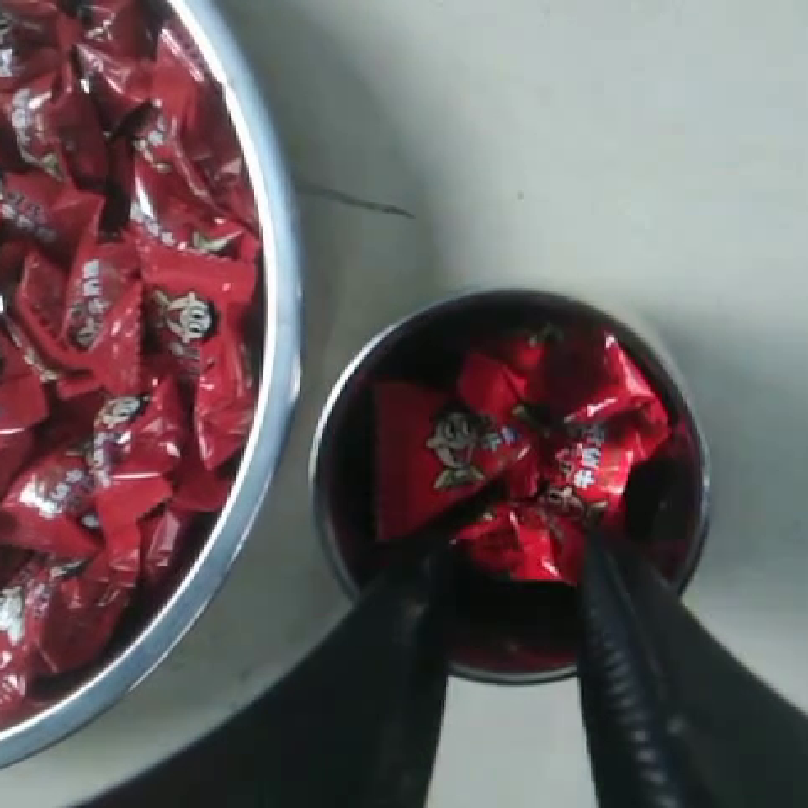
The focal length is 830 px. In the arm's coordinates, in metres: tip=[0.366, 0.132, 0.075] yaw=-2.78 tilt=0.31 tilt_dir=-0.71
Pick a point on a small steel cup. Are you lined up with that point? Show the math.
Small steel cup: pixel (514, 632)
Where the gripper would land: (544, 519)
Error right in the image ~ -0.004 m
Error up in the image ~ -0.017 m
Image right, in the arm's axes = (cos(yaw), sin(yaw)) = (cos(-2.78), sin(-2.78)) = (-0.935, -0.354)
Image up, in the arm's axes = (-sin(yaw), cos(yaw)) = (0.354, -0.935)
Move = error right * image right + error up * image up = -0.004 * (-0.935, -0.354) + (-0.017) * (0.354, -0.935) = (-0.002, 0.017) m
Target = tip + move = (0.366, 0.132) + (-0.002, 0.017) = (0.364, 0.149) m
Distance to move = sqrt((-0.002)**2 + 0.017**2) = 0.017 m
Lined up (within 0.02 m)? 0.017 < 0.02, so yes
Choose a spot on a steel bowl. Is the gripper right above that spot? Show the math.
Steel bowl: pixel (132, 664)
Where the gripper would land: (544, 519)
Error right in the image ~ -0.092 m
Error up in the image ~ -0.040 m
Image right, in the arm's axes = (cos(yaw), sin(yaw)) = (cos(-2.78), sin(-2.78)) = (-0.935, -0.354)
Image up, in the arm's axes = (-sin(yaw), cos(yaw)) = (0.354, -0.935)
Move = error right * image right + error up * image up = -0.092 * (-0.935, -0.354) + (-0.040) * (0.354, -0.935) = (0.072, 0.070) m
Target = tip + move = (0.366, 0.132) + (0.072, 0.070) = (0.438, 0.202) m
Distance to move = sqrt(0.072**2 + 0.070**2) = 0.100 m
Lined up (within 0.02 m)? 0.100 >= 0.02, so no
